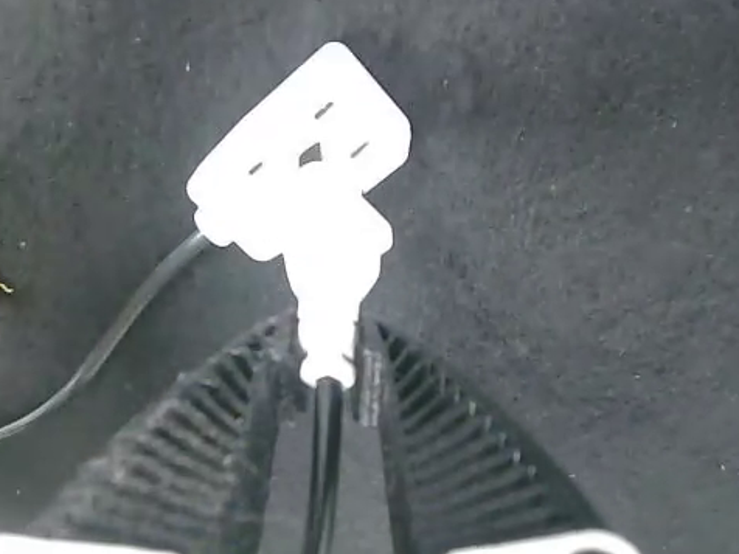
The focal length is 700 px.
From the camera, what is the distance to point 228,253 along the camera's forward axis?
193 mm

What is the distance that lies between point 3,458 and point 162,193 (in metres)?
0.117

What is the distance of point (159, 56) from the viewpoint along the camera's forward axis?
0.167 m

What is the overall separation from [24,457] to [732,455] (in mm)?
223

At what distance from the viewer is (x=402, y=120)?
0.515ft

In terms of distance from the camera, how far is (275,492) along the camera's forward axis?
23.5 centimetres

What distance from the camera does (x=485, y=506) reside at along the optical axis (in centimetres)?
8.8

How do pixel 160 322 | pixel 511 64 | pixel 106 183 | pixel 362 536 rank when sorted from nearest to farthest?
pixel 511 64
pixel 106 183
pixel 160 322
pixel 362 536

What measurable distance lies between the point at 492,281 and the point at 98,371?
0.399ft

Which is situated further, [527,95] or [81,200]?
[81,200]

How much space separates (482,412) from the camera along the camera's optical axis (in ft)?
0.340

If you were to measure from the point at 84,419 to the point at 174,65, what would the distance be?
0.120 m

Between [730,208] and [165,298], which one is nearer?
[730,208]

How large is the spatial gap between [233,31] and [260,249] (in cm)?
5.2

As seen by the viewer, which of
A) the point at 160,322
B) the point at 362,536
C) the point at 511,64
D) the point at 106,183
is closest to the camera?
the point at 511,64

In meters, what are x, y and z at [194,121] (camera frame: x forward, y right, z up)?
(0.175, -0.044, 0.039)

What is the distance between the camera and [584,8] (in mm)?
156

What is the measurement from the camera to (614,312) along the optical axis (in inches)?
7.65

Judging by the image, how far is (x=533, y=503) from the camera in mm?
88

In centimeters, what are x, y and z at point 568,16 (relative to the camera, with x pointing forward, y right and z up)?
(15.8, 4.5, 5.9)

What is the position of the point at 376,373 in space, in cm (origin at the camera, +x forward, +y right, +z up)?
(11.8, 0.1, -1.6)

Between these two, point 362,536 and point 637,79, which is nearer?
point 637,79

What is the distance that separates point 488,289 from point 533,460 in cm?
10.2
